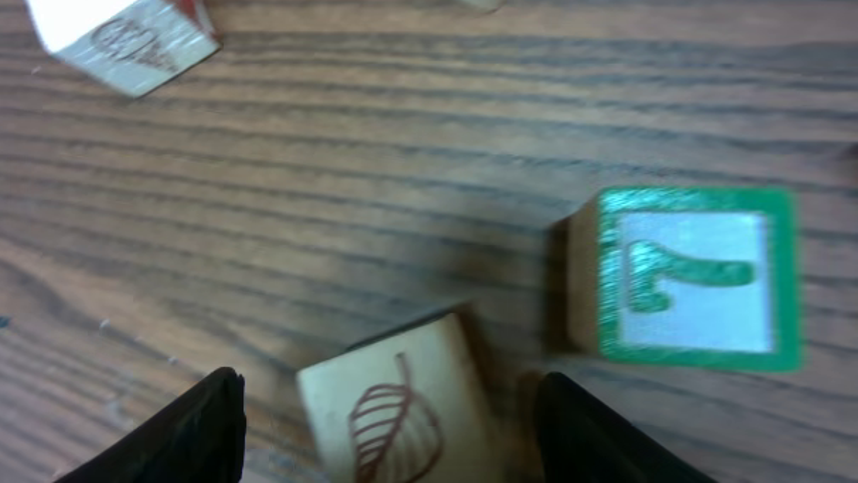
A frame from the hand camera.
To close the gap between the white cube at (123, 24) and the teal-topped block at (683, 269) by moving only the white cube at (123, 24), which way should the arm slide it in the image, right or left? right
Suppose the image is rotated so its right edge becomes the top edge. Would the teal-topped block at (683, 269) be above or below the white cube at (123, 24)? above
